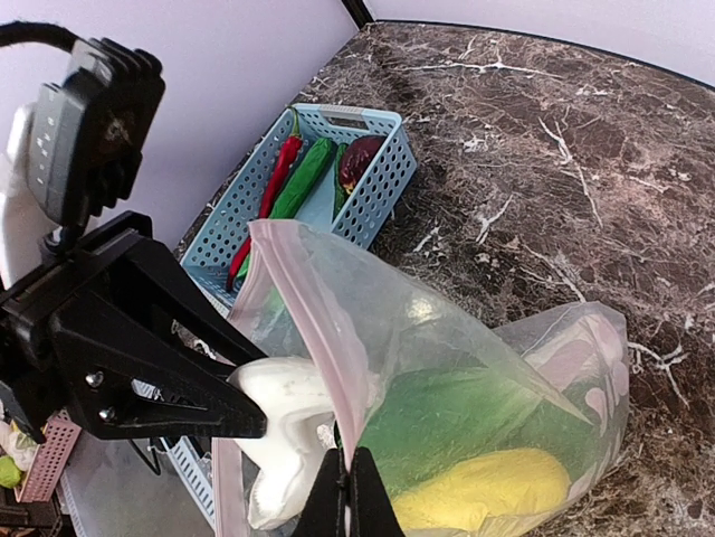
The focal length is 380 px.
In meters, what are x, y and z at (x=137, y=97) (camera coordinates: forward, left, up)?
(0.092, 0.061, 0.050)

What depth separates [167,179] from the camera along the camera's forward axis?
64.2 cm

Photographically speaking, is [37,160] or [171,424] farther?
[171,424]

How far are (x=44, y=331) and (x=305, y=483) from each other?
4.01 inches

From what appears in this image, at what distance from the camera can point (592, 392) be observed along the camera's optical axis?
0.753 ft

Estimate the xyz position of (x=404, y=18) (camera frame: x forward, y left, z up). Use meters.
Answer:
(0.654, -0.116, 0.506)

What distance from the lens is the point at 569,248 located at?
34.0cm

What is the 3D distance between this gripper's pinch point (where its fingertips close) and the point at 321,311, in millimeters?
43

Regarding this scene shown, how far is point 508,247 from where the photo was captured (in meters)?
0.373

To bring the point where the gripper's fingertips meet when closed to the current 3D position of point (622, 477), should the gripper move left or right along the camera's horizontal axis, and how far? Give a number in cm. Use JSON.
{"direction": "right", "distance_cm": 23.3}

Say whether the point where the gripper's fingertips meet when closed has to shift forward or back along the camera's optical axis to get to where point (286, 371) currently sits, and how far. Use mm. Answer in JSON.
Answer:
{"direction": "forward", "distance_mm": 24}

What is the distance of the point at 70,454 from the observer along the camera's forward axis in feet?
1.945

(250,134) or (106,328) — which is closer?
(106,328)

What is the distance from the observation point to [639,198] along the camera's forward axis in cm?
31.7

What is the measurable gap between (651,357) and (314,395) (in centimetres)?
31.8

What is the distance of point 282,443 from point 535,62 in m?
0.571

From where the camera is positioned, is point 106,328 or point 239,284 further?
point 239,284

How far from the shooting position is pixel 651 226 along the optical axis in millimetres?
301

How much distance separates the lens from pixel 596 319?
258mm

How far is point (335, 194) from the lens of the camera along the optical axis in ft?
1.585

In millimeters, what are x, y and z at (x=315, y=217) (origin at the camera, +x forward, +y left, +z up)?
(514, 43, 70)

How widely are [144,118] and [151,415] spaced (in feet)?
0.347

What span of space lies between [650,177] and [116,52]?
18.12 inches

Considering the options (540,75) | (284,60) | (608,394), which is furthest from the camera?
(284,60)

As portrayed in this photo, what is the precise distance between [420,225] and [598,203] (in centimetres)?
20.4

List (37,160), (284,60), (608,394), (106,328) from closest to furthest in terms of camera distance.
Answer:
(37,160)
(106,328)
(608,394)
(284,60)

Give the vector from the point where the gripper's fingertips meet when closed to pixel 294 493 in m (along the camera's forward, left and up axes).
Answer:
(0.026, 0.019, -0.028)
